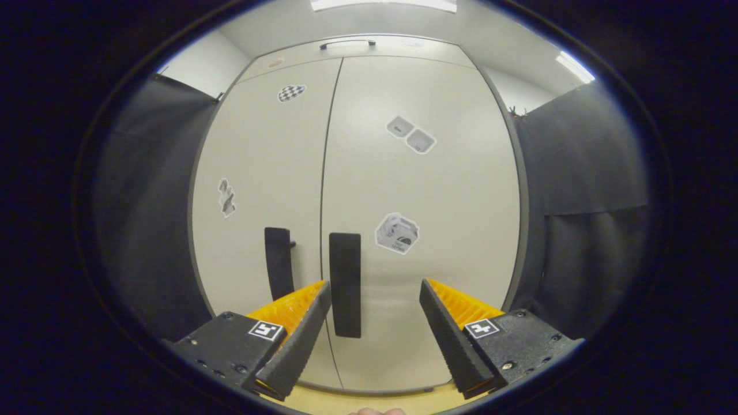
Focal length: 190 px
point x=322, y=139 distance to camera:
20.3 cm
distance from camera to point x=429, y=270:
19.4 cm
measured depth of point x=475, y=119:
19.2 cm
